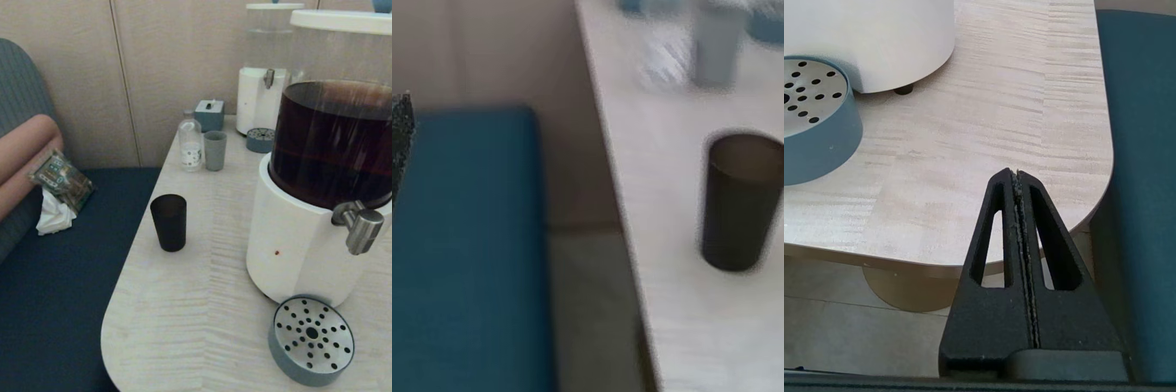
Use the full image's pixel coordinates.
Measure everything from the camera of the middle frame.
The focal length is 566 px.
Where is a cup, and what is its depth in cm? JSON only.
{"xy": [745, 196], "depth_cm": 45.5}
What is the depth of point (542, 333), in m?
0.795
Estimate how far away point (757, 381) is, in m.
0.416
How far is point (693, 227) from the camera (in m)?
0.560
